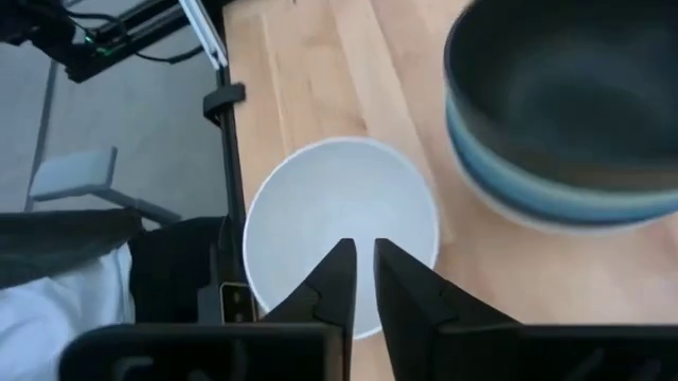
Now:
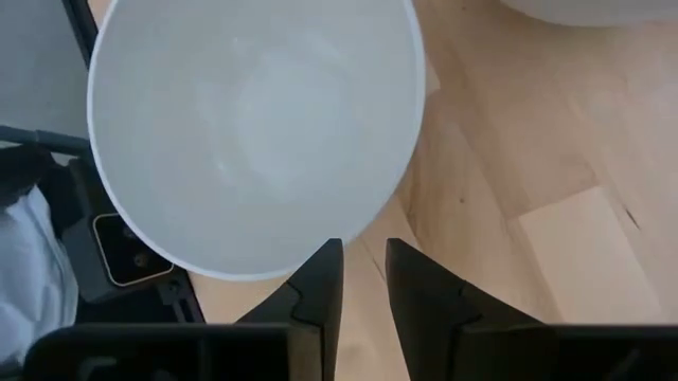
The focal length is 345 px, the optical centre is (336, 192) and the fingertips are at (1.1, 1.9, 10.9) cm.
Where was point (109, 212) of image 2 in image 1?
[235, 282]
